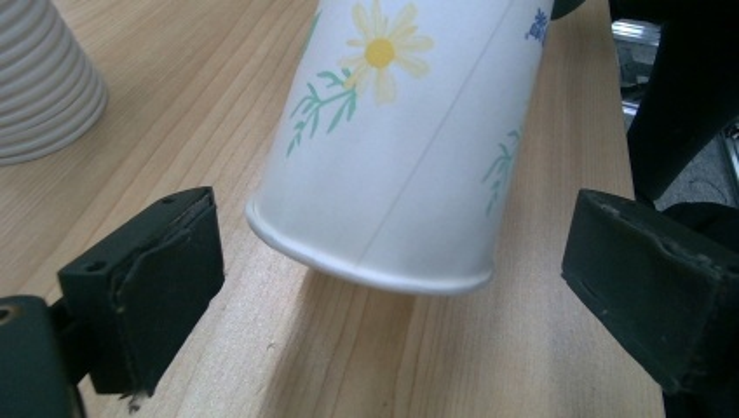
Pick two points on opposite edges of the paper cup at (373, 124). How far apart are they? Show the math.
Physical size ≈ 5.4 cm
Opposite edges: (286, 105), (514, 156)
Size in pixels = sqrt((514 - 286)^2 + (156 - 105)^2) = 234 px
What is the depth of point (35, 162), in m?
0.17
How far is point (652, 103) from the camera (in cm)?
34.4
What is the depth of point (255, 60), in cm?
21.6
